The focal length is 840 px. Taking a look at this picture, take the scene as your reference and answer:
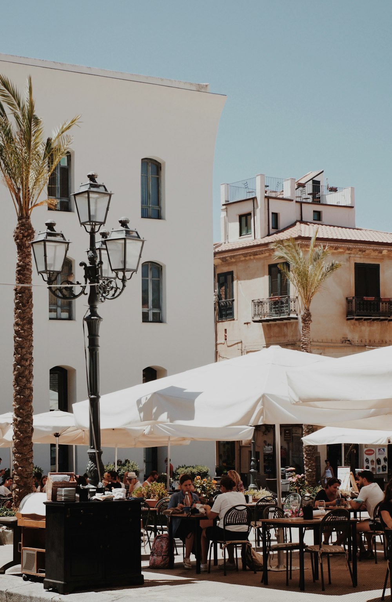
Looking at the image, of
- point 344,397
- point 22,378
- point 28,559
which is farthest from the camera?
point 22,378

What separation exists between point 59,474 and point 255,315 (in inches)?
1258

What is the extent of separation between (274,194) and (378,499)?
35.8 metres

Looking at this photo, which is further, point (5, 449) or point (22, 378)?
point (5, 449)

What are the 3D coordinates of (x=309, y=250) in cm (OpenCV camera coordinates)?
(557, -249, 4128)

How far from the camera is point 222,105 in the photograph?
31438 mm

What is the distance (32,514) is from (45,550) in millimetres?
952

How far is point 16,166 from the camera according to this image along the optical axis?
19047mm

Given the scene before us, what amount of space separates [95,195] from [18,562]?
561cm

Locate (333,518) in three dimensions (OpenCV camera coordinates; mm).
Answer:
(1757, 2785, 10742)

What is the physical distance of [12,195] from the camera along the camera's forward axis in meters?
23.2

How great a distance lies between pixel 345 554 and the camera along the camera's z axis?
475 inches

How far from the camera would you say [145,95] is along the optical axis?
3027 centimetres

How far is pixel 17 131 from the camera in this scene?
19.1 meters

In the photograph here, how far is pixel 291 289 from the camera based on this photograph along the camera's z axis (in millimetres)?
40938

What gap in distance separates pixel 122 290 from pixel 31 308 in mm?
5682

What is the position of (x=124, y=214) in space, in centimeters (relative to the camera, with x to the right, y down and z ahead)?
(-254, -306, 2975)

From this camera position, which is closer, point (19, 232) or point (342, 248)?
point (19, 232)

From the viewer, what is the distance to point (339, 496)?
15.0m

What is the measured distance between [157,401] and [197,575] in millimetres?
2472

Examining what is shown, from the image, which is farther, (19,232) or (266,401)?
(19,232)

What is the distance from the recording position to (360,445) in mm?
39250

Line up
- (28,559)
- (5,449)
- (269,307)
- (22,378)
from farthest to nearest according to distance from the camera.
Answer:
(269,307) > (5,449) > (22,378) > (28,559)
